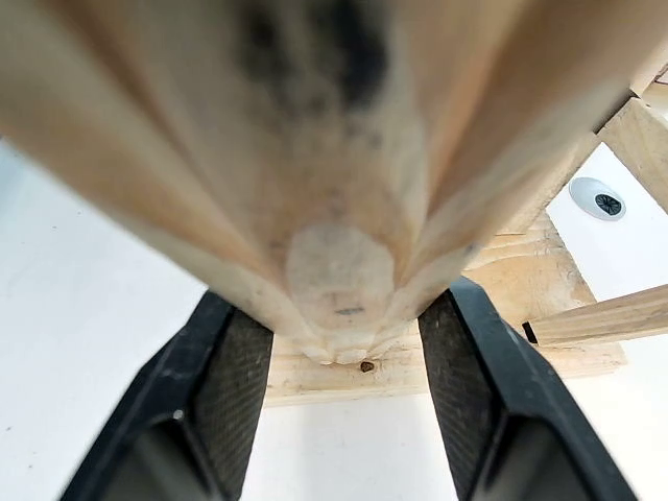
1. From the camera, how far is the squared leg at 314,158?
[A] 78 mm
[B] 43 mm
B
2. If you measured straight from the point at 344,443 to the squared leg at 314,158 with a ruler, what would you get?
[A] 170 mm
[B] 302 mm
A
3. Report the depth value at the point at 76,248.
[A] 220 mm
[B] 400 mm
A
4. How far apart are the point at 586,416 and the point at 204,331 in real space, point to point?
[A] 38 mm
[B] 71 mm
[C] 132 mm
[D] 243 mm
B
